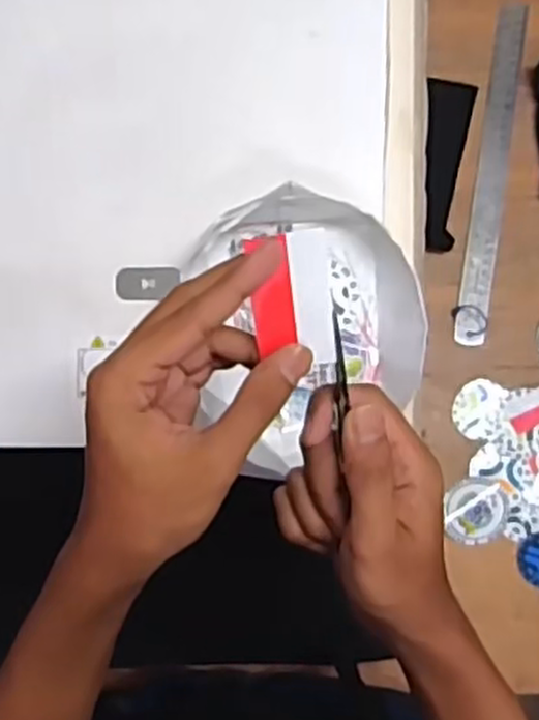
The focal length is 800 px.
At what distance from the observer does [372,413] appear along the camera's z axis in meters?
0.37

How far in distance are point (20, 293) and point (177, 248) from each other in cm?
12.3

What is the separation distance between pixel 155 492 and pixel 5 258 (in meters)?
0.33

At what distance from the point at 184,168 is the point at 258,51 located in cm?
9.9

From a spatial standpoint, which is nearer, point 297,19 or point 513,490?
point 297,19

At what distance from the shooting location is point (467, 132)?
2.636 ft

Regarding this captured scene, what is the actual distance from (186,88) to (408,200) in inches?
7.21

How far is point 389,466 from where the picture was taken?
1.217 ft

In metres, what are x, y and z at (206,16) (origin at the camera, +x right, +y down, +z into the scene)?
(-0.048, -0.250, 0.622)

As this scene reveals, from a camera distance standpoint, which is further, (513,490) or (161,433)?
(513,490)

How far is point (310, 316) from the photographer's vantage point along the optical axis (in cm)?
59.3

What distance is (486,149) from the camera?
804mm

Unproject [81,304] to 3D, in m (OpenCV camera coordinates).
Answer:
(-0.142, -0.041, 0.600)

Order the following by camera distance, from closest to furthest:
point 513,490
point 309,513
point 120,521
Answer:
point 120,521
point 309,513
point 513,490

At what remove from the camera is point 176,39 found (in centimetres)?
61.9

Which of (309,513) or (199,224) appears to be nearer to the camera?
(309,513)

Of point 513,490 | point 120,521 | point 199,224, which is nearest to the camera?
point 120,521

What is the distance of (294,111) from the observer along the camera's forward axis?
24.25 inches

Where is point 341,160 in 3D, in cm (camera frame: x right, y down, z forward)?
(5.1, -14.4, 61.4)

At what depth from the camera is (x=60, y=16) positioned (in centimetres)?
62.0

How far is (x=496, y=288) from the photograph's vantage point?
0.79 meters

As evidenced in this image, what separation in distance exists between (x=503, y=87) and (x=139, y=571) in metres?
0.64

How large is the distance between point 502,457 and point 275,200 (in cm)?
35.7
